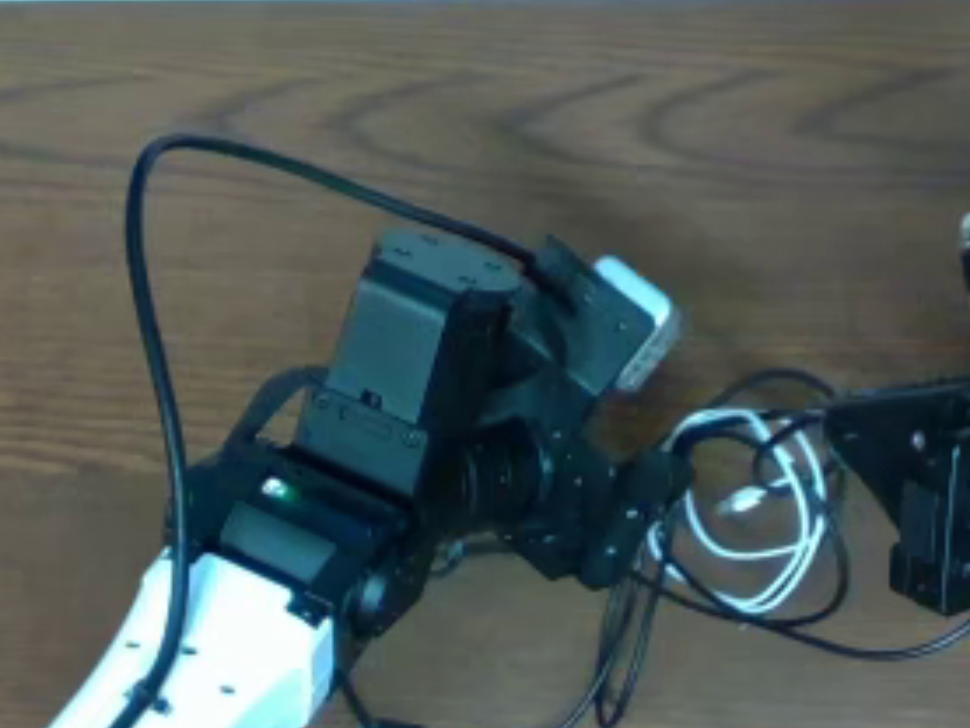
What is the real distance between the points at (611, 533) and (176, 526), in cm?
22.4
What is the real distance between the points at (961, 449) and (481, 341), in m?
0.177
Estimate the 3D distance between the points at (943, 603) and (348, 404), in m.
0.220
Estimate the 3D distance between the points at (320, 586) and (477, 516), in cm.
13.4
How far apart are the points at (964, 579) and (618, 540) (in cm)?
19.3
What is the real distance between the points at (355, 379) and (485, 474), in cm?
8.6
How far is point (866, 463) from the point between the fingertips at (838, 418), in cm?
2.7
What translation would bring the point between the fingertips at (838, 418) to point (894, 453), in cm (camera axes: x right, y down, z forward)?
1.8, 1.5, -1.5
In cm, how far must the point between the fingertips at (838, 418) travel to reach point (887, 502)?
4.6
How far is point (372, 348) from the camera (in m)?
0.566
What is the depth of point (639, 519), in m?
0.686
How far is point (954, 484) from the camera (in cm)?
51.4
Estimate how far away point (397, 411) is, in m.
0.572
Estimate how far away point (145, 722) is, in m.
0.483
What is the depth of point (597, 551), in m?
0.703
